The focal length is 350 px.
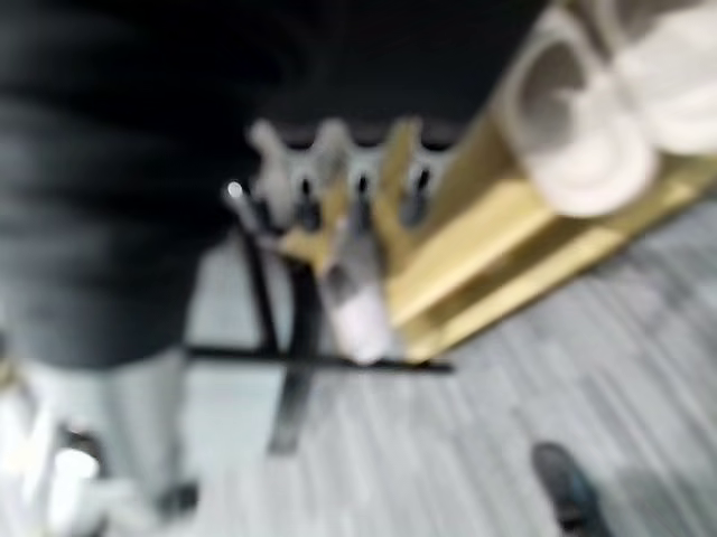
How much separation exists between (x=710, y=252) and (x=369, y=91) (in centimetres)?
75.3

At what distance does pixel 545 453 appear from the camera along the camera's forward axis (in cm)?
62.8

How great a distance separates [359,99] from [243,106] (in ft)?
0.109

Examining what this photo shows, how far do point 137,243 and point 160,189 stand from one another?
0.055 feet

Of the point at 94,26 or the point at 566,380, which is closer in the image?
the point at 94,26

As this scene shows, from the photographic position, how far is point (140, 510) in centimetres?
20.5

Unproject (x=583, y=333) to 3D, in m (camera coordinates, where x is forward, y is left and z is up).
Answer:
(0.639, -0.435, -0.087)

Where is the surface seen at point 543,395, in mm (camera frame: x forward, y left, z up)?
(657, -374, -204)

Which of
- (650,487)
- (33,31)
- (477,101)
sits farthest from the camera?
(650,487)

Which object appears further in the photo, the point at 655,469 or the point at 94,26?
the point at 655,469

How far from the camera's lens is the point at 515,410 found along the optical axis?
682 mm

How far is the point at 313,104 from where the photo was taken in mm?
83

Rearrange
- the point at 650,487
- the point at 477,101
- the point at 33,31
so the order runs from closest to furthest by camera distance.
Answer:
the point at 33,31 → the point at 477,101 → the point at 650,487

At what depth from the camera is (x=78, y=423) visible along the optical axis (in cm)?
14.3

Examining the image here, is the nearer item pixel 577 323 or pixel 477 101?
pixel 477 101

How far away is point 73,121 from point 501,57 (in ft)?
0.339

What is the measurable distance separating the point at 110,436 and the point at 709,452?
74.2 centimetres

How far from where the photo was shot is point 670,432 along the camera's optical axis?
531 mm

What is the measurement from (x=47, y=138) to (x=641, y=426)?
76.0cm

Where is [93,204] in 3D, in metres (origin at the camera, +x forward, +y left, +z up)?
(0.094, 0.066, 0.022)

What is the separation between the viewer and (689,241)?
57.8 cm

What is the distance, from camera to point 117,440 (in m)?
0.157

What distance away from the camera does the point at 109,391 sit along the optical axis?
137mm
